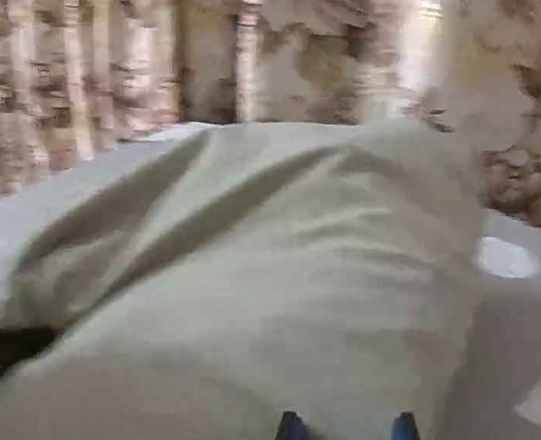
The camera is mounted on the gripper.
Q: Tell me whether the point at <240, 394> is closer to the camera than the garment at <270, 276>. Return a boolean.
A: true
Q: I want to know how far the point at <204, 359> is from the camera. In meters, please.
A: Maybe 0.134 meters.
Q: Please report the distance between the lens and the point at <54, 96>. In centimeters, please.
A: The camera is 82.5 centimeters from the point at <54, 96>.
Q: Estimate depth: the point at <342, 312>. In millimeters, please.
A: Estimated at 147 millimeters.
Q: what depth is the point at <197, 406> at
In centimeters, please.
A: About 12.0 centimeters from the camera.
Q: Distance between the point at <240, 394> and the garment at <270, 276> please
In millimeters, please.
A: 50 millimeters or so.
